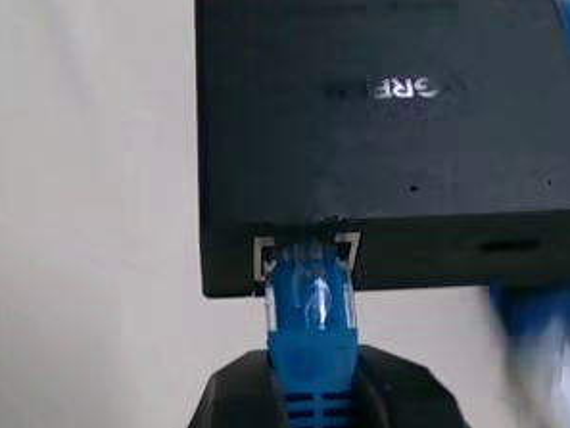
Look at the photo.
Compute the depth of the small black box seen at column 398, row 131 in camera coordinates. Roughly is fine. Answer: 102 mm
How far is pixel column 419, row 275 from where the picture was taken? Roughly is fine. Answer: 108 mm
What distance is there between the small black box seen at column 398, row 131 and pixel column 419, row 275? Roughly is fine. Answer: 21 mm
